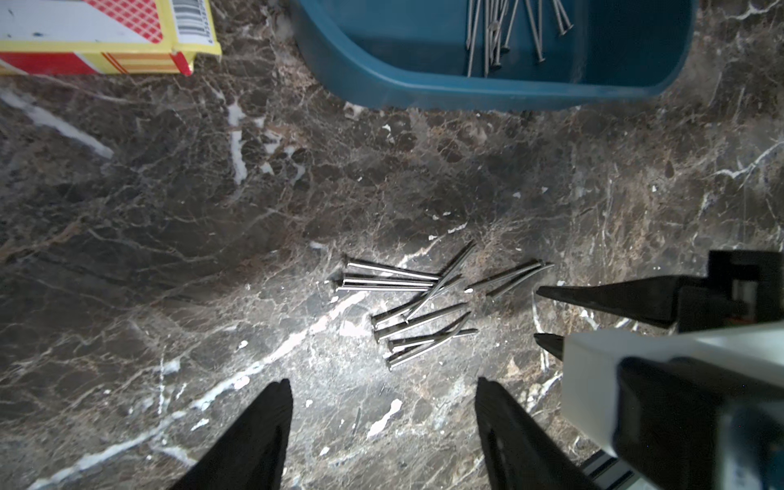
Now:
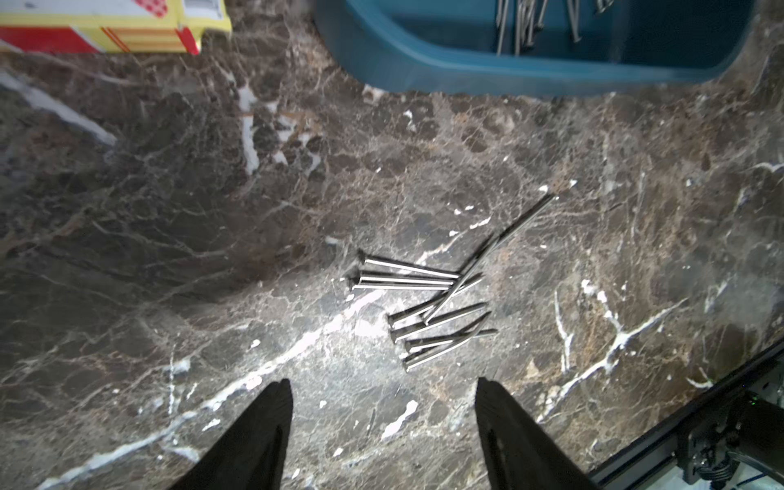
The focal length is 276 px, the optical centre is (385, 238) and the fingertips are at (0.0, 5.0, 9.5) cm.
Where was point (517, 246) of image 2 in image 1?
[494, 249]
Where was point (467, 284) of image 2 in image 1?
[447, 286]
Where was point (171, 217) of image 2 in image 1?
[163, 224]
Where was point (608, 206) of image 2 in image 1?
[579, 211]
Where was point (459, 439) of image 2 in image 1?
[443, 438]
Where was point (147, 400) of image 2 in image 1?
[137, 400]
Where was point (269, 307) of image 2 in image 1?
[257, 309]
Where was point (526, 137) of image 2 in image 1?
[498, 148]
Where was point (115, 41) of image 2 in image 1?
[114, 65]
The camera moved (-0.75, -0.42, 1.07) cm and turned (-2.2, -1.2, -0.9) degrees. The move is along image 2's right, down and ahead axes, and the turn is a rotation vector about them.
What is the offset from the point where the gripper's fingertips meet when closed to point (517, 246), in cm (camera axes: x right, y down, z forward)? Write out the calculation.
Same point in image 1: (494, 249)
Lens distortion: small
With the camera's turn undone = (494, 249) rotated by (2.2, 1.2, 0.9) degrees = (501, 240)
Disparity in x = 501 - 517 = -16 px
Pixels from centre = 501 - 385 = 116 px
Depth = (focal length × move right - pixels from centre × move ahead) / disparity = (276 × (-0.75) - 116 × 1.07) / (-16) = (-207 - 124.12) / (-16) = -331.12 / (-16) = 20.7 cm
Right of the camera = (x - centre x) × depth / focal length = (517 - 385) × 20.7 / 276 = 9.9 cm
Down from the camera = (y - centre y) × depth / focal length = (246 - 238) × 20.7 / 276 = 0.6 cm
From the fingertips = (right, down, depth) - fingertips = (9.9, 0.6, 20.7) - (0.0, 5.0, 9.5) = (9.9, -4.4, 11.2) cm
Would closing now pinch that exact spot? no
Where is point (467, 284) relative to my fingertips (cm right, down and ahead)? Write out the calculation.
Same point in image 1: (447, 286)
Lens distortion: small
With the camera's turn undone = (447, 286) rotated by (2.2, 1.2, 0.9) degrees = (452, 276)
Disparity in x = 452 - 467 = -15 px
Pixels from centre = 452 - 385 = 67 px
Depth = (focal length × move right - pixels from centre × move ahead) / disparity = (276 × (-0.75) - 67 × 1.07) / (-15) = (-207 - 71.69) / (-15) = -278.69 / (-15) = 18.6 cm
Right of the camera ≈ 5.5 cm
Down from the camera ≈ 2.9 cm
From the fingertips = (right, down, depth) - fingertips = (5.5, 2.9, 18.6) - (0.0, 5.0, 9.5) = (5.5, -2.1, 9.1) cm
Would closing now pinch that exact spot? no
